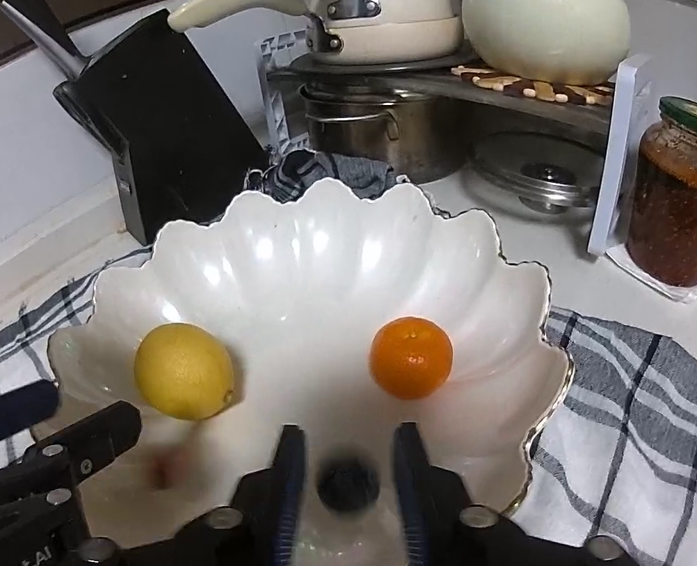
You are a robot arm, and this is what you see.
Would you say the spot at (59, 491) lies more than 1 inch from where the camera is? yes
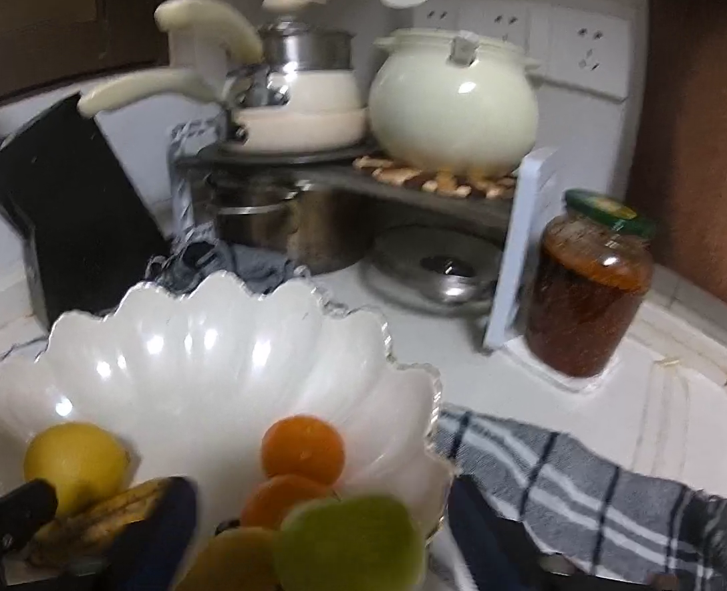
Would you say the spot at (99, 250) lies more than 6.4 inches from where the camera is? yes
